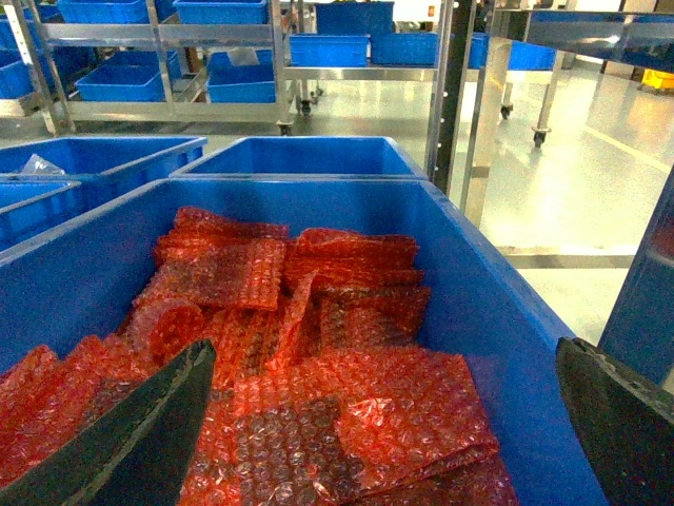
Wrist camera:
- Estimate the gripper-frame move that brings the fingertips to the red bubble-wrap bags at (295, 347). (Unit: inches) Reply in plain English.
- Using the gripper's own axes, the move from the fingertips to the red bubble-wrap bags at (295, 347) is 1.9 inches to the left, 6.0 inches down and 6.9 inches forward.
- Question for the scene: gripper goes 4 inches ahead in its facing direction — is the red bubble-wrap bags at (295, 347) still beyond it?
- Yes.
